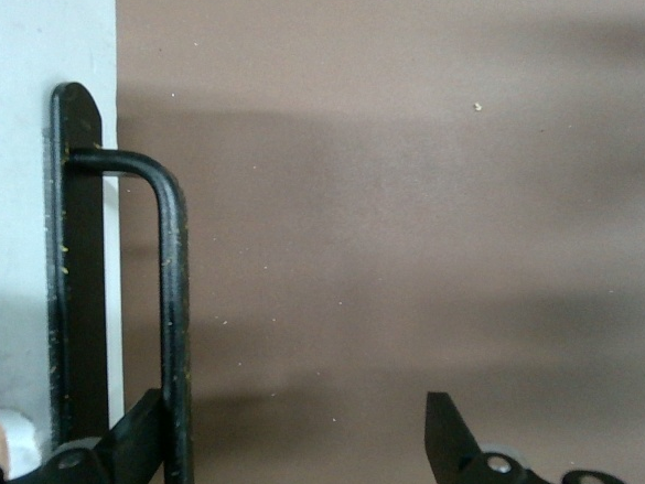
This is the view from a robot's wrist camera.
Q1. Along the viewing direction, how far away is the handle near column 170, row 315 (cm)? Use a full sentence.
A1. The camera is separated from the handle near column 170, row 315 by 13.3 centimeters.

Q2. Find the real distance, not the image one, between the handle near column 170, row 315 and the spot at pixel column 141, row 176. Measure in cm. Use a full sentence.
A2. The handle near column 170, row 315 and the spot at pixel column 141, row 176 are 4.8 centimeters apart.

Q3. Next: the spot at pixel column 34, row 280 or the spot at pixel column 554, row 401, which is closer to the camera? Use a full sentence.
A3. In the comparison between the spot at pixel column 34, row 280 and the spot at pixel column 554, row 401, the closer to the camera is the spot at pixel column 34, row 280.

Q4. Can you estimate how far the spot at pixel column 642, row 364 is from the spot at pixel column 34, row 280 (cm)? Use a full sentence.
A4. The spot at pixel column 642, row 364 lies at a distance from the spot at pixel column 34, row 280 of about 36.8 centimeters.

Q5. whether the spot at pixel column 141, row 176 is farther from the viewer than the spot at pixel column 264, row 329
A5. no

